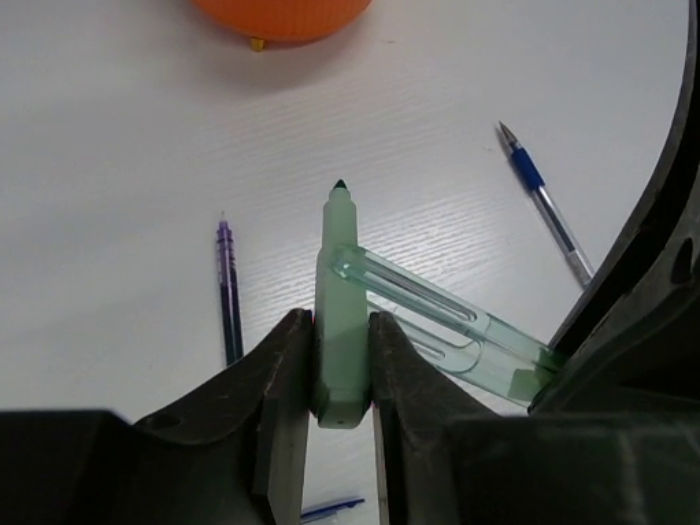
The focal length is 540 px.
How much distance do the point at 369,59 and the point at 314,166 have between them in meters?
0.095

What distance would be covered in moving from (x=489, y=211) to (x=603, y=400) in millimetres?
220

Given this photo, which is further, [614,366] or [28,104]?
[28,104]

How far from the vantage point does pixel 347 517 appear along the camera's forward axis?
0.855 ft

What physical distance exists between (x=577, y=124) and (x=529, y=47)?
71 millimetres

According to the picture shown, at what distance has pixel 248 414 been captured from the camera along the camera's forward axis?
0.261 ft

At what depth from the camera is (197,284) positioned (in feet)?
0.968

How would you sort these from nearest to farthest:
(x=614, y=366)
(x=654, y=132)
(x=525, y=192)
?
(x=614, y=366) → (x=525, y=192) → (x=654, y=132)

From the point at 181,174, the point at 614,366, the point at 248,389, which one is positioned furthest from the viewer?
the point at 181,174

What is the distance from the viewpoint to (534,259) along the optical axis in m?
0.327

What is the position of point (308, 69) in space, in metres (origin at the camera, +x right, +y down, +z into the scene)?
(-0.027, -0.129, 0.359)

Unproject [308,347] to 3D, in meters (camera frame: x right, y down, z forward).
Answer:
(-0.011, 0.022, 0.138)

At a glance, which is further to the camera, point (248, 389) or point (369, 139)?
point (369, 139)

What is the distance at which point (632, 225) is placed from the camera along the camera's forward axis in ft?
0.411

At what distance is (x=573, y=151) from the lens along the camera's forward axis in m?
0.361

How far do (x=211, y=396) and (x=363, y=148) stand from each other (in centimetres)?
27.3

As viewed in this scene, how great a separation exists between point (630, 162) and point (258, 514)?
0.366 m

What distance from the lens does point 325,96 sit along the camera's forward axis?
352 millimetres

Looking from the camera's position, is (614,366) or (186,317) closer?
(614,366)

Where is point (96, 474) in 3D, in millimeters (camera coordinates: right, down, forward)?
(-20, 16, 42)

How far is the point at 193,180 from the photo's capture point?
12.52 inches

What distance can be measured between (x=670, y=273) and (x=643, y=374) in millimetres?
31

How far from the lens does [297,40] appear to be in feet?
1.202
